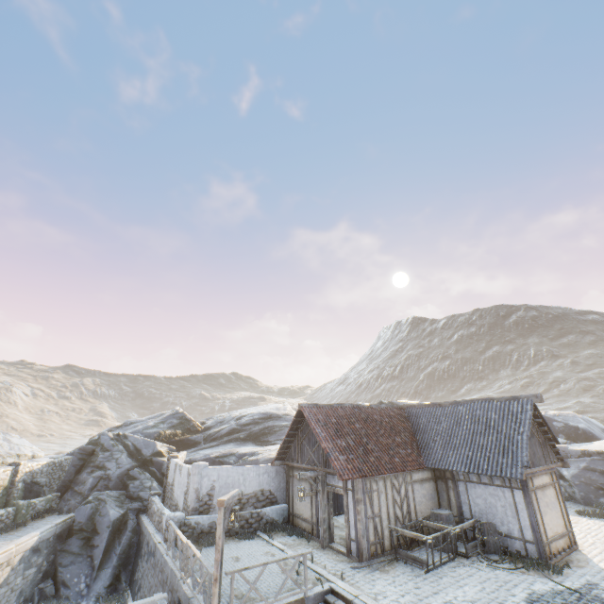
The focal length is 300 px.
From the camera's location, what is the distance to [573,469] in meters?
20.0

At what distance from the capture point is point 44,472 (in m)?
20.7

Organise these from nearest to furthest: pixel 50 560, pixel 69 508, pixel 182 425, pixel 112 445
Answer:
pixel 50 560, pixel 69 508, pixel 112 445, pixel 182 425

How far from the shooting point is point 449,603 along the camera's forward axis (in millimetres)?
9062

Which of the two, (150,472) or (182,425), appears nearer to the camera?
(150,472)

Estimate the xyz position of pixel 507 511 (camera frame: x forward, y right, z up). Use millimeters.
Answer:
(12516, 8507, -8702)

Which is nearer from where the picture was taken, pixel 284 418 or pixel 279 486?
pixel 279 486

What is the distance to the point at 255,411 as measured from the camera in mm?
34312

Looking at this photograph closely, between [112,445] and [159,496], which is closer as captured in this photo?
[159,496]

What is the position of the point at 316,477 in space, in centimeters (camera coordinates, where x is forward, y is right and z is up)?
(1404, 68, -814)

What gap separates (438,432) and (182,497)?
1419 centimetres

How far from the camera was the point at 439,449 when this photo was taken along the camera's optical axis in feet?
49.5

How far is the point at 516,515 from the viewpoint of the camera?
12.2 metres

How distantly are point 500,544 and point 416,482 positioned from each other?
363 cm

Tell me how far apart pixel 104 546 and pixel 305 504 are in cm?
1197

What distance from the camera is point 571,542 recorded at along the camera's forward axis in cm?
1253

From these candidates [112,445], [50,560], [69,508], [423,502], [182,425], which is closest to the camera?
[423,502]

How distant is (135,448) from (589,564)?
26.1 m

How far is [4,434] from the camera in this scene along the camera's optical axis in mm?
26781

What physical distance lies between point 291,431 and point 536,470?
11.1 m

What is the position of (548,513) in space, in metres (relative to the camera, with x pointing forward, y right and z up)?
(12.34, 10.09, -8.66)

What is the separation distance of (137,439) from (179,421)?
7.10m

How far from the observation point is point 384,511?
12906mm
